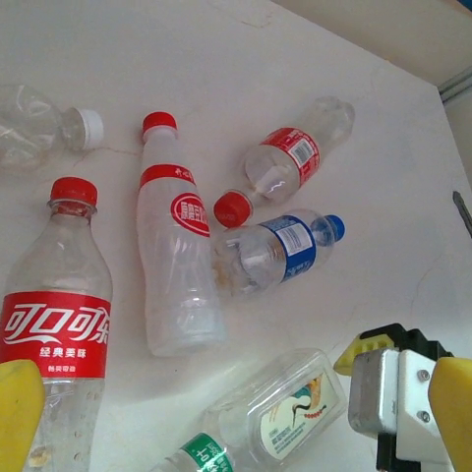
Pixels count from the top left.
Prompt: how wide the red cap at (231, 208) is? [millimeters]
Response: 31 millimeters

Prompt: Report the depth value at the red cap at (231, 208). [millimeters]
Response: 332 millimeters

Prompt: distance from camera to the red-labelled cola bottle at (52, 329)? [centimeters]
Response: 20.8 centimeters

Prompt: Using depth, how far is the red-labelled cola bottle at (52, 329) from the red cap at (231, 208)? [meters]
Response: 0.174 meters

